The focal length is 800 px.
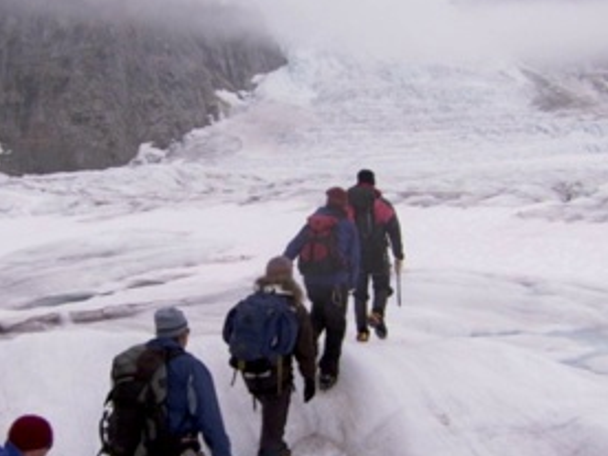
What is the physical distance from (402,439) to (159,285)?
1056 cm

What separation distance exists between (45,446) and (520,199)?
30693mm

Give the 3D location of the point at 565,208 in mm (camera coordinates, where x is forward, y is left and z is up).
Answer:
(28482, -9384, 703)

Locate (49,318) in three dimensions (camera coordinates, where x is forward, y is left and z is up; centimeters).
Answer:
(1325, 419, -150)

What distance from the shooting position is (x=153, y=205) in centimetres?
3744

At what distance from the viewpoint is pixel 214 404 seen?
5.39m

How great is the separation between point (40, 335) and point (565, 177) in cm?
3496

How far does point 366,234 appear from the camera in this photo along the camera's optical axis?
383 inches

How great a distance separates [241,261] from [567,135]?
52.4m

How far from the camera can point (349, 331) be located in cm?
1069

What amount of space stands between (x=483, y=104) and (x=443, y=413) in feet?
232

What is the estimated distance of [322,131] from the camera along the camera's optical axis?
243ft

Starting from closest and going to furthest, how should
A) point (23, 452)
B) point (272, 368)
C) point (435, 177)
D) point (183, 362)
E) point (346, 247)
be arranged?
point (23, 452)
point (183, 362)
point (272, 368)
point (346, 247)
point (435, 177)

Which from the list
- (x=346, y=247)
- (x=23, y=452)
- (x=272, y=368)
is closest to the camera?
(x=23, y=452)

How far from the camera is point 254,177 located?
2043 inches

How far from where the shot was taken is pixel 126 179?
1879 inches

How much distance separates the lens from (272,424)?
6.52m

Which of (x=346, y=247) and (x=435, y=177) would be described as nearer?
(x=346, y=247)

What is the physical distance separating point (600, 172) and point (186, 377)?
130 ft

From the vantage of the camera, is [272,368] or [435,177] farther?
[435,177]

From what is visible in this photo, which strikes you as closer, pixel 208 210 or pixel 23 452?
pixel 23 452

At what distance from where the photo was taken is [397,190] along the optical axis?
39.4 m

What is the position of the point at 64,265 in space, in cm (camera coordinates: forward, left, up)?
(2017, 597, -95)
